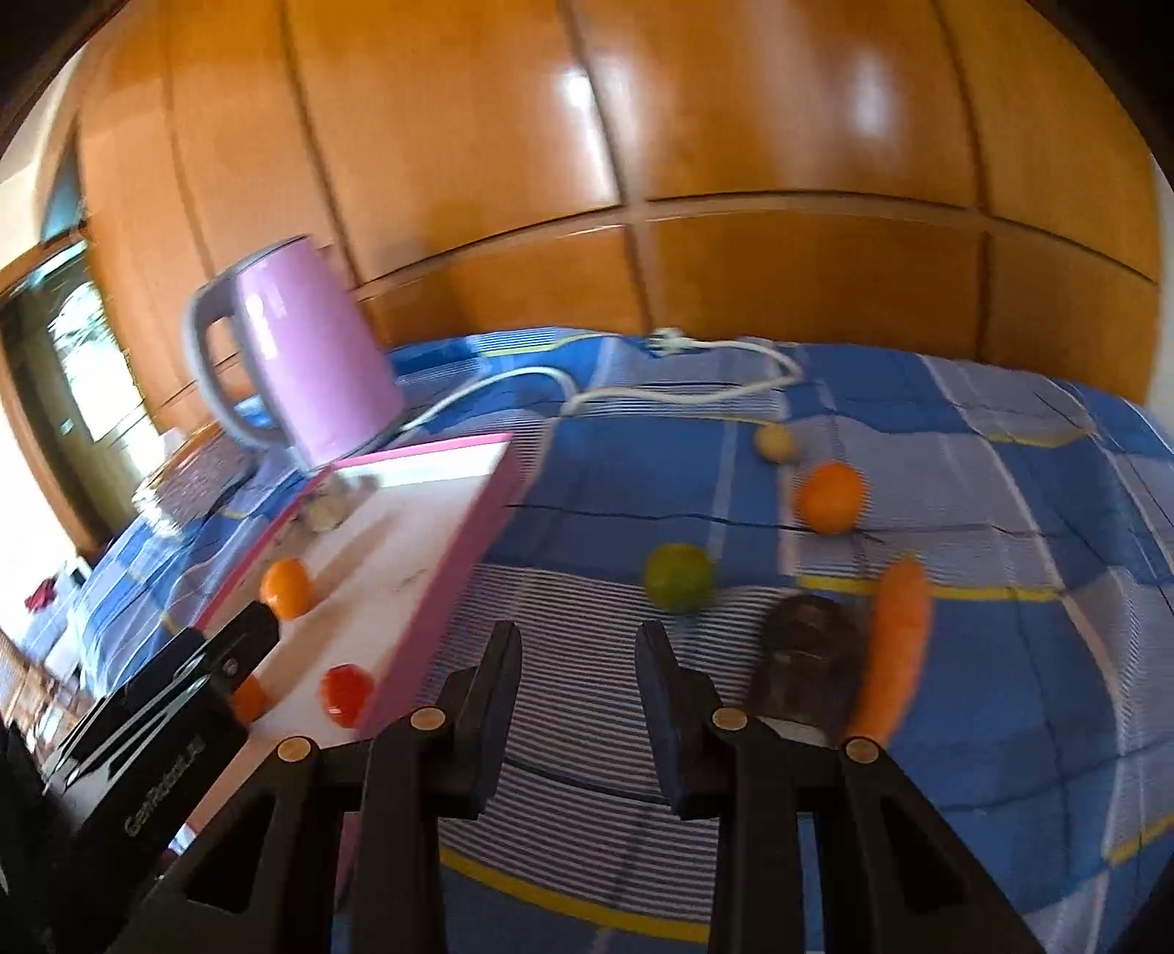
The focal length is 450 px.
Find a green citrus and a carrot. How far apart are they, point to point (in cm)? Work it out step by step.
Green citrus: pixel (679, 578), depth ~ 19.0 cm
Carrot: pixel (897, 646), depth ~ 13.6 cm
Offset across the image ~ 8.3 cm
Depth offset = 19.0 - 13.6 = 5.4 cm
Total distance = sqrt(offset across the image**2 + depth offset**2) = sqrt(8.3**2 + 5.4**2) = 9.9 cm
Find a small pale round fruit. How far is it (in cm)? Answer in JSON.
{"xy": [776, 442], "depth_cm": 26.9}
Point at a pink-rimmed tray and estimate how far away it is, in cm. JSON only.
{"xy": [470, 514], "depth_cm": 24.0}
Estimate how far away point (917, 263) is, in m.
0.31
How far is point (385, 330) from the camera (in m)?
0.56
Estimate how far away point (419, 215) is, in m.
0.44
